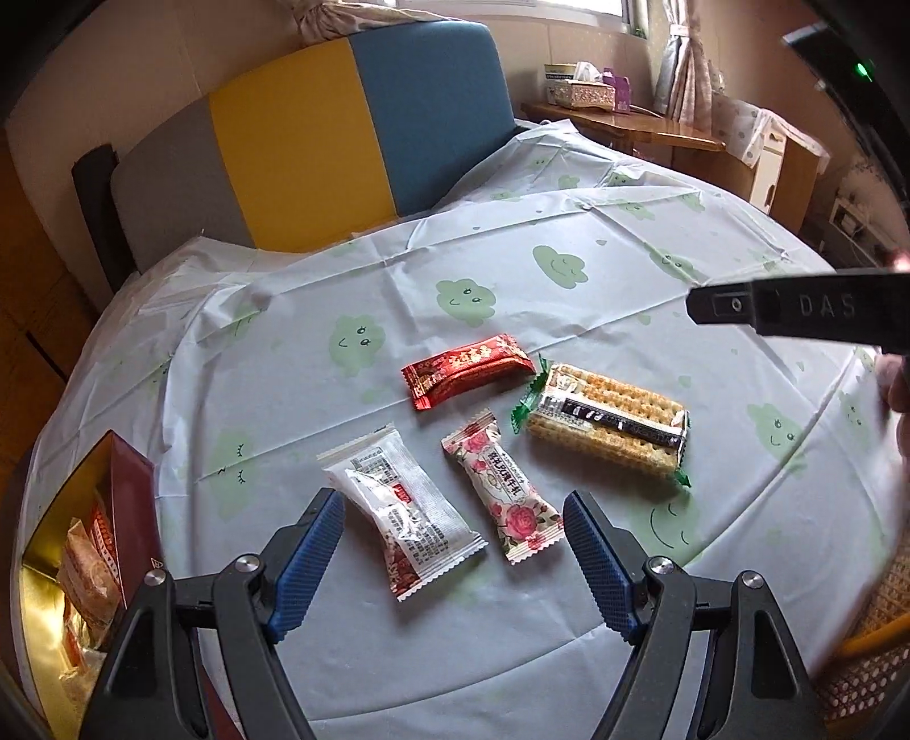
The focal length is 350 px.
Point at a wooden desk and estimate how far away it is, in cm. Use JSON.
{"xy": [626, 123], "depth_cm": 64.1}
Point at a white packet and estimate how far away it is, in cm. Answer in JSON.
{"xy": [398, 513], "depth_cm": 16.0}
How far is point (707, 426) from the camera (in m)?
0.179
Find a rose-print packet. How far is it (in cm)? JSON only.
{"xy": [507, 490], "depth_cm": 16.2}
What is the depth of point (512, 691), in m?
0.114
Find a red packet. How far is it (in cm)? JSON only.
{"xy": [470, 370], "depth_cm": 21.0}
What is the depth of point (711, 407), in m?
0.186
